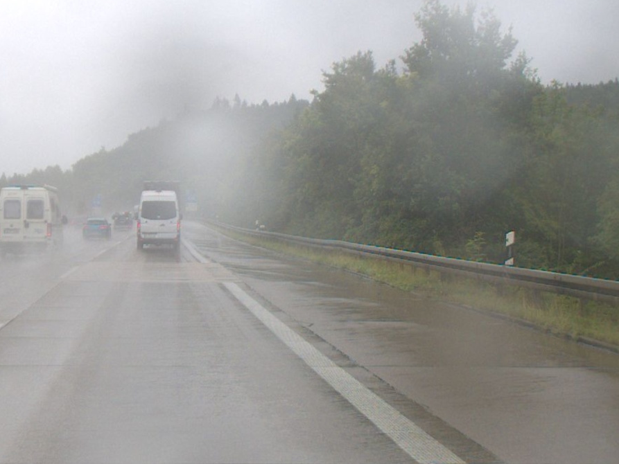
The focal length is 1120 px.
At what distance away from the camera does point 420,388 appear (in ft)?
33.5

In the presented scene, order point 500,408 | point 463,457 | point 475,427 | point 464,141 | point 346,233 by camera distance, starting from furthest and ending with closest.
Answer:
point 346,233 → point 464,141 → point 500,408 → point 475,427 → point 463,457

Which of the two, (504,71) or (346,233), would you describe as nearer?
(504,71)

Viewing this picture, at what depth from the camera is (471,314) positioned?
2025 cm

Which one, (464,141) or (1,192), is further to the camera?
(464,141)

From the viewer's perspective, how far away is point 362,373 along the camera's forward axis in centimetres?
1112

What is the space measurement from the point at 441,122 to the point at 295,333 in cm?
2894

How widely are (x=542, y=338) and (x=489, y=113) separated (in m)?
26.0

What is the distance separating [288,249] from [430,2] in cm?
1100

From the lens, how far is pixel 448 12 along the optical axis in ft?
145

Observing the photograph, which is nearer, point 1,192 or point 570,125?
point 1,192

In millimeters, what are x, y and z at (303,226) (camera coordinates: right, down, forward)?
(-398, -359, 71996)

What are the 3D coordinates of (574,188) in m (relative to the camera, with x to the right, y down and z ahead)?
(11.83, -1.88, 52.00)

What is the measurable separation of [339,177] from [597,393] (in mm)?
49803

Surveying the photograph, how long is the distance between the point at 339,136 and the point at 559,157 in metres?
13.2

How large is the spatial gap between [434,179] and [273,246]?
12.5 m

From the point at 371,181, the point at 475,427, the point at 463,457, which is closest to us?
the point at 463,457

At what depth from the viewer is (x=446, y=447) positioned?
7402 mm

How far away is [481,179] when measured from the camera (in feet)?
142

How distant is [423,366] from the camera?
1169 centimetres

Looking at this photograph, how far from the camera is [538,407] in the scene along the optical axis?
9.34m

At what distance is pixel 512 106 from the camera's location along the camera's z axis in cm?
4762

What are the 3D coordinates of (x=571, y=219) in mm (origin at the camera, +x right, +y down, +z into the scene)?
(11143, -521, 49645)
